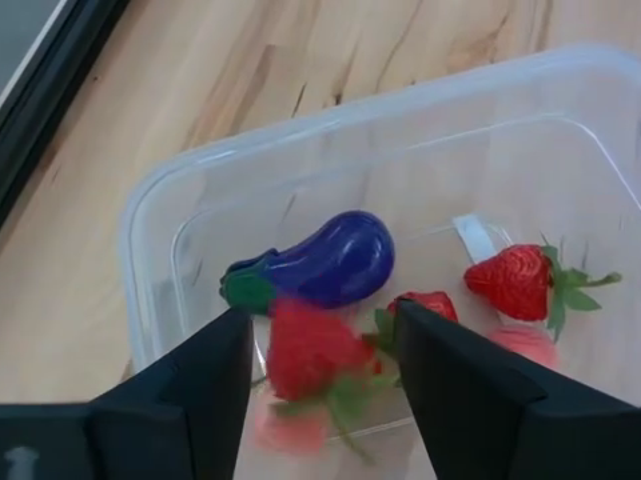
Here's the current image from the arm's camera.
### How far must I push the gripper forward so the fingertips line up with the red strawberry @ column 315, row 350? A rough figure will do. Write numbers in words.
Five centimetres.

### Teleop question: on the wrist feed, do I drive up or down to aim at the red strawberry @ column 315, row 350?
Down.

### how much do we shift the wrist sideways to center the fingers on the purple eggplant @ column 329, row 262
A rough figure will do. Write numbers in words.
One centimetre to the right.

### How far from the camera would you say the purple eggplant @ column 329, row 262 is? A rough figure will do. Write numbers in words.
Eighteen centimetres.

